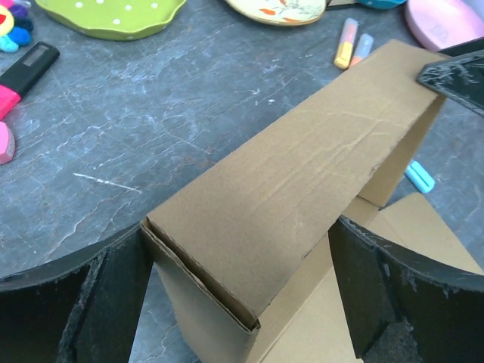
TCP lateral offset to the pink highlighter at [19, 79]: left by 22.9 cm
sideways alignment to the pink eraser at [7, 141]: left by 21.7 cm
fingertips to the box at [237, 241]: 3.3 cm
